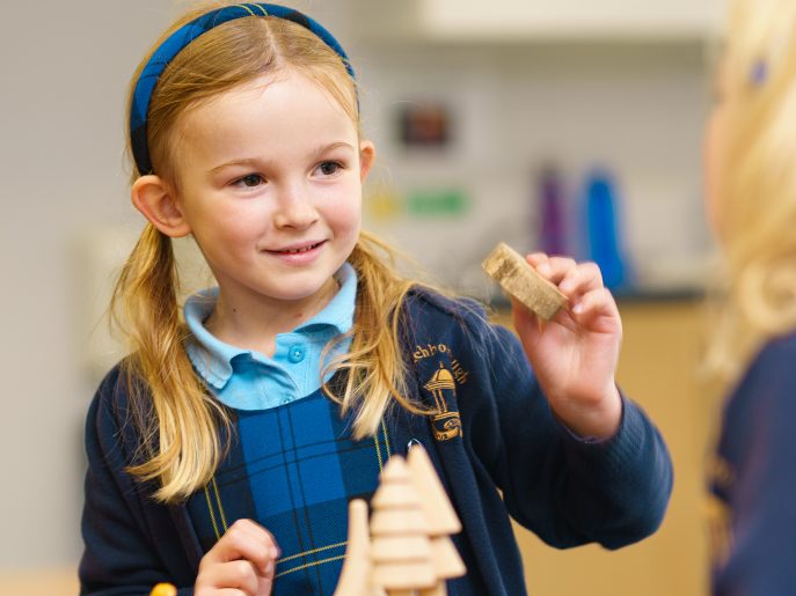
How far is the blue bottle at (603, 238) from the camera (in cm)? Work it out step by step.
Edges: (594, 170), (614, 293)
Actual size ≈ 16.2 cm
Size in the image = √((614 - 594)² + (293 - 170)²) = 125 px
Focal length ≈ 3090 px
Distance from the camera = focal length · actual size / size in the image = 3090 · 16.2 / 125 = 400.5 cm
